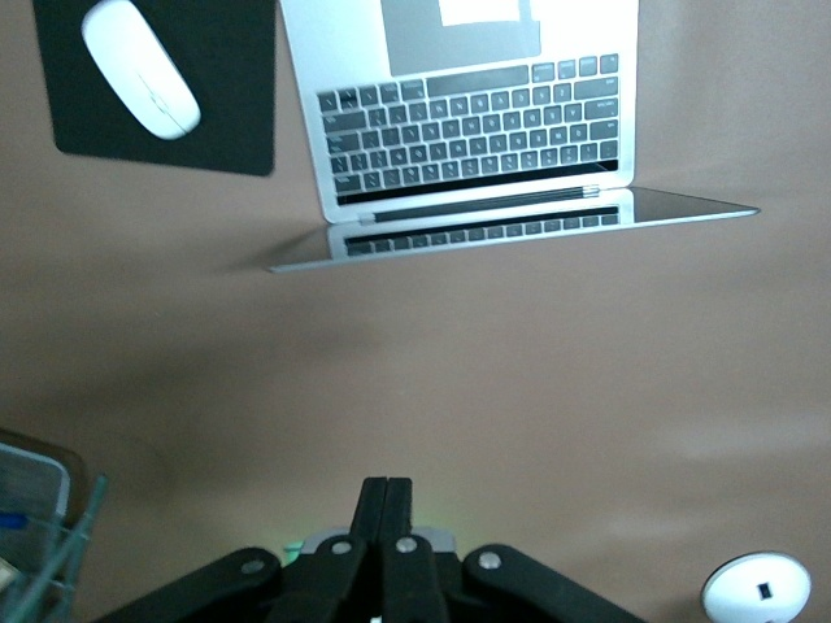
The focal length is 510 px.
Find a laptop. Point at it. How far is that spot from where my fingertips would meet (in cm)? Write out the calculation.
Where the fingertips would meet: at (387, 507), depth ≈ 16.4 cm
Laptop: at (471, 123), depth ≈ 46.2 cm
Ahead = object depth - fingertip depth = 46.2 - 16.4 = 29.8 cm
Right of the fingertips ≈ 5.9 cm
Down from the fingertips ≈ -24.0 cm
Straight-line distance = √(ahead² + right² + down²) = √(29.8² + 5.9² + (-24.0)²) = 38.7 cm
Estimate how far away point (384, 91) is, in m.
0.45
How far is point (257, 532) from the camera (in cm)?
65.0
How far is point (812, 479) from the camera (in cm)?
62.4
